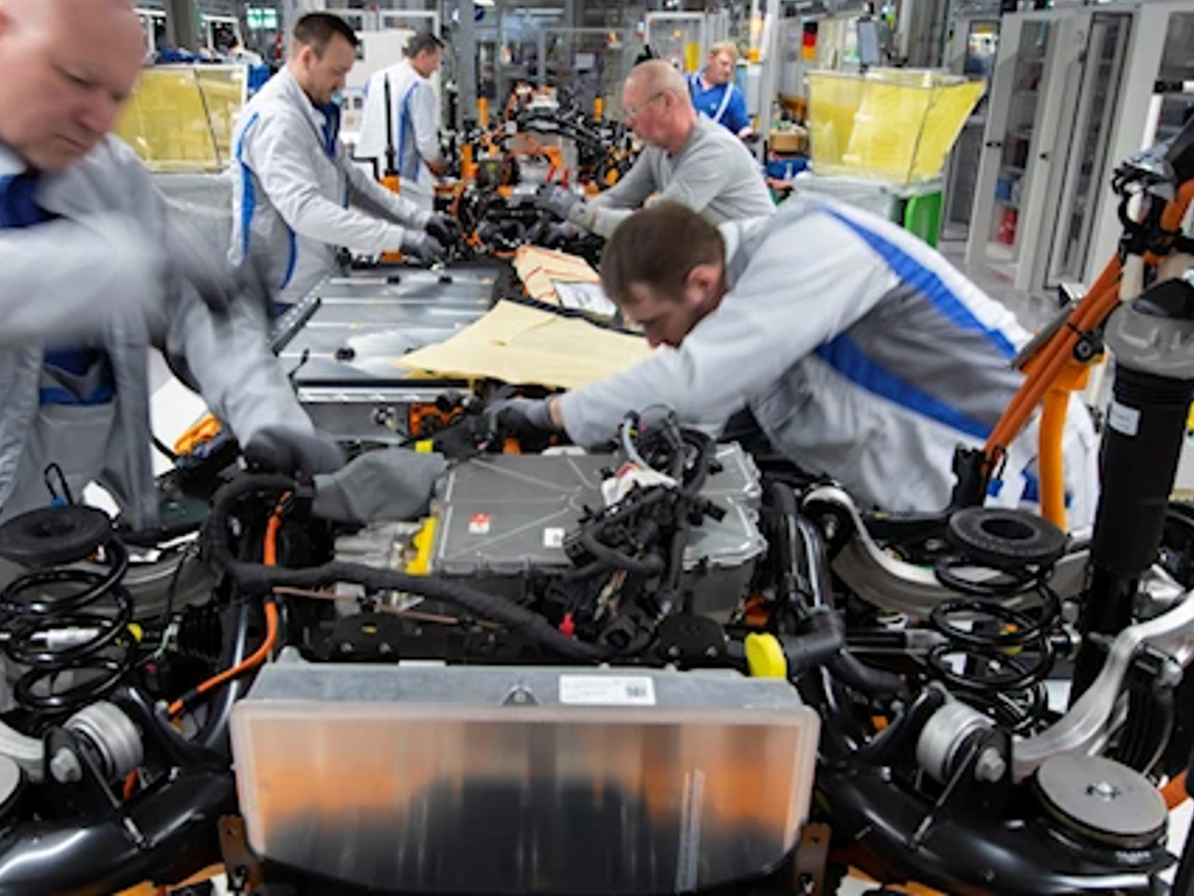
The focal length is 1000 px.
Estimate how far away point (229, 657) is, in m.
1.423
